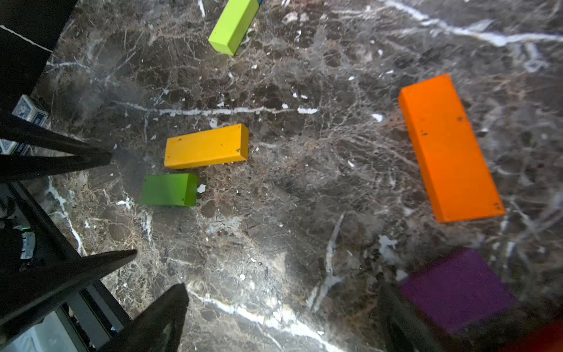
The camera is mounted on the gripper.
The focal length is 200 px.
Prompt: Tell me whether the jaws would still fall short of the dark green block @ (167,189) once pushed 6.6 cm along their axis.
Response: yep

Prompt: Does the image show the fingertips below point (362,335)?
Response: Nope.

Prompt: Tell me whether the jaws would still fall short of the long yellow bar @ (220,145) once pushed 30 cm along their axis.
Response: nope

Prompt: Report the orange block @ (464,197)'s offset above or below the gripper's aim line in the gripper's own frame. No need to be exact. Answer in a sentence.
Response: The up/down move of the end effector in its own frame that lines it up with the orange block @ (464,197) is 3 cm up.

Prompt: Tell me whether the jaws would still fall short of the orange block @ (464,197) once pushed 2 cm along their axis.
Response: yep

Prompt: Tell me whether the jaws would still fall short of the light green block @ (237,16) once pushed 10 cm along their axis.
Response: yep

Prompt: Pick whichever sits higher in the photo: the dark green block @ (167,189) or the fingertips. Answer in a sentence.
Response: In the photo, the dark green block @ (167,189) appears higher than the fingertips.

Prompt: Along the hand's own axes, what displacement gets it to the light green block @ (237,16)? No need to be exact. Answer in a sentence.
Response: The fingertips will meet the light green block @ (237,16) after a gripper-frame move of 5 cm to the left, 14 cm up and 20 cm forward.

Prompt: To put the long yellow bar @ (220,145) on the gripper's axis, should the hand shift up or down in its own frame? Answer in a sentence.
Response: To aim directly at the long yellow bar @ (220,145), the end effector must shift, in its own frame, up.

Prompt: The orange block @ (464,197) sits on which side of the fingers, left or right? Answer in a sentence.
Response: Relative to my fingers, the orange block @ (464,197) is on my right.

